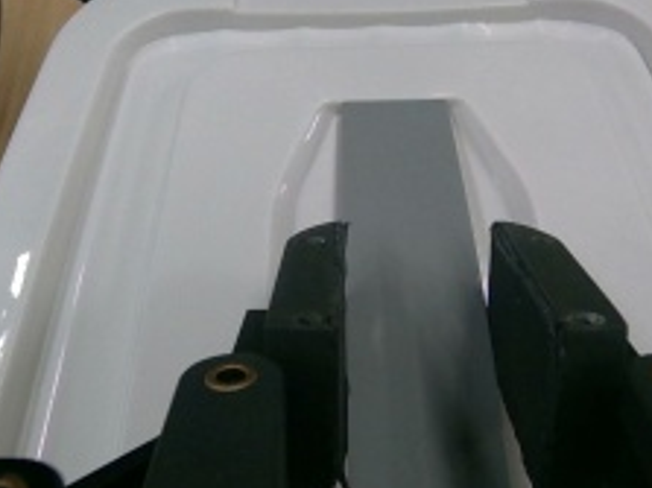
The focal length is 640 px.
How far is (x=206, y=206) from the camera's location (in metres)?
0.13

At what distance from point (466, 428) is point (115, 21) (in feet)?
0.44

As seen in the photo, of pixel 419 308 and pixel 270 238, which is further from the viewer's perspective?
pixel 270 238

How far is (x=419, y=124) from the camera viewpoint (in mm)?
136

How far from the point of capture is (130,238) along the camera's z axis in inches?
5.08

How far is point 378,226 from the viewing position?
0.11 m

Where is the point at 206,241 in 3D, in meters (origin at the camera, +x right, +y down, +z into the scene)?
(-0.024, -0.001, 0.128)

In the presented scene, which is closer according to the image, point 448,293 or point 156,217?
point 448,293

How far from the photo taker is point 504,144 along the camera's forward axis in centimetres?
14.2

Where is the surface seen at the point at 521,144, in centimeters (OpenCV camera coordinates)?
(4.5, -2.3, 14.2)

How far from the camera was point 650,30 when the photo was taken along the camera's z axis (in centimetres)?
15.5

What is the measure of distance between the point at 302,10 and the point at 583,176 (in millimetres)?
84

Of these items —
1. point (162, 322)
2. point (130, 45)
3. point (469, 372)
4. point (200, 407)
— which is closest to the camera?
point (200, 407)

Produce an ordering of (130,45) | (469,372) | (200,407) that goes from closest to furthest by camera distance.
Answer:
(200,407) < (469,372) < (130,45)

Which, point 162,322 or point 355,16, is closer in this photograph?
point 162,322

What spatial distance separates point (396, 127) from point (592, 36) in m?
0.07

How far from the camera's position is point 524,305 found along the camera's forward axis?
78mm

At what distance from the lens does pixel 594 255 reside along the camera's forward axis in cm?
12.0

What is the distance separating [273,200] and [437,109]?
0.04 metres

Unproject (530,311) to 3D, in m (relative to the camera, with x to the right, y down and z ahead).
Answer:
(0.025, 0.008, 0.076)

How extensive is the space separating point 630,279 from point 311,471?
7.4 cm

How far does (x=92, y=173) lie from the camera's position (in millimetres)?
138

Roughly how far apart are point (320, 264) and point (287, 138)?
7.0 centimetres
